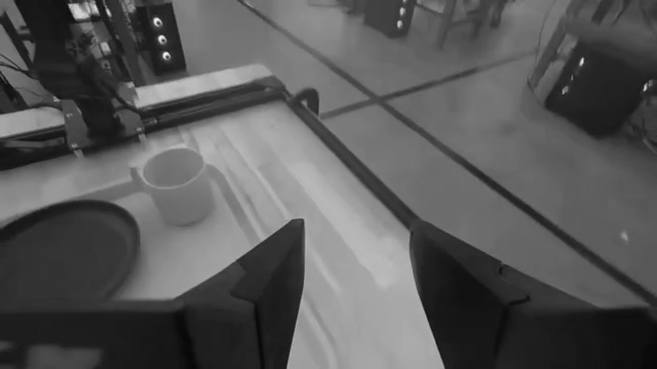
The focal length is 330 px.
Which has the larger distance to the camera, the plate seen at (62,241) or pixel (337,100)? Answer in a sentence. When the plate seen at (62,241) and pixel (337,100) are compared by camera distance, the farther is pixel (337,100).
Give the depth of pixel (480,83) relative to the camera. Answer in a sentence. In camera coordinates, pixel (480,83) has a depth of 2.95 m.
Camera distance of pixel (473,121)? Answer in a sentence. The camera sees pixel (473,121) at a depth of 2.52 m.
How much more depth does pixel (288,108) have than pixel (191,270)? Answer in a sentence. Relative to the camera, pixel (288,108) is deeper than pixel (191,270) by 0.31 m.
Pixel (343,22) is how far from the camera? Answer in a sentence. The distance between the camera and pixel (343,22) comes out to 3.78 m.
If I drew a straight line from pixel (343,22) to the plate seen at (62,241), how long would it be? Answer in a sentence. The distance separating pixel (343,22) and the plate seen at (62,241) is roughly 3.88 m.
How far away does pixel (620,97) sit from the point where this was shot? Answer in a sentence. The scene depth at pixel (620,97) is 2.32 m.
